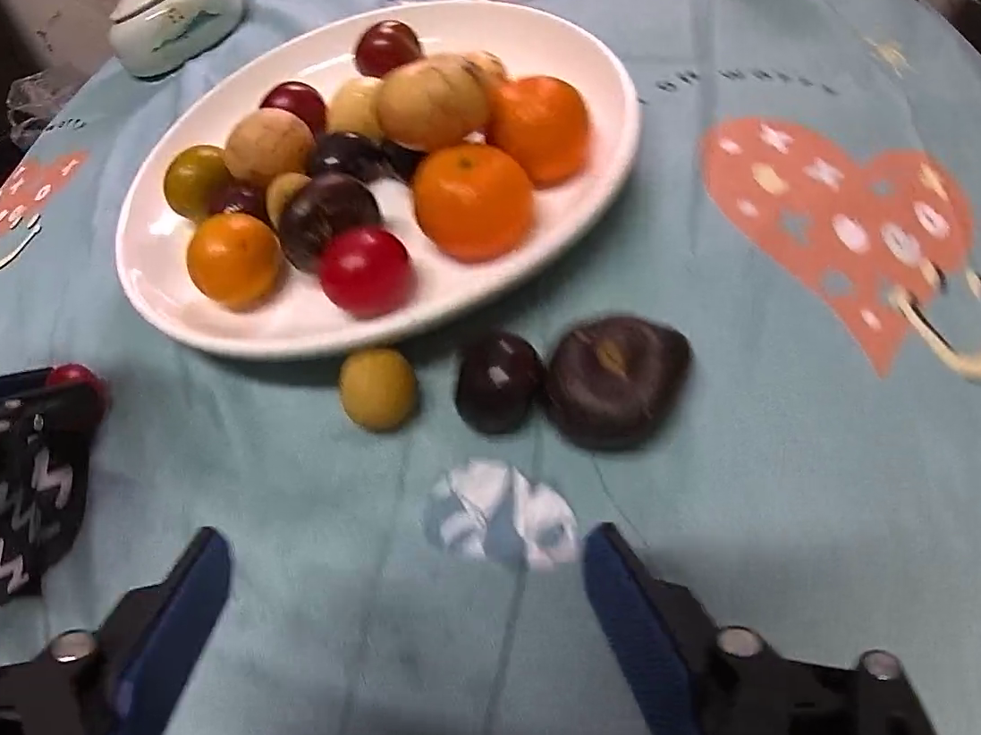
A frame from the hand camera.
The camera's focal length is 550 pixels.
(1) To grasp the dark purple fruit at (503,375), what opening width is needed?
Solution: ~2.5 centimeters
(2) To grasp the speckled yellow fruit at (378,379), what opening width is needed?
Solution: ~2.5 centimeters
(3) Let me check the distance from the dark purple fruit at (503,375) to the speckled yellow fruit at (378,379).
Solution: ~3.9 centimeters
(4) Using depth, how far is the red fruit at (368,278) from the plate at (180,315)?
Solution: ~8.7 centimeters
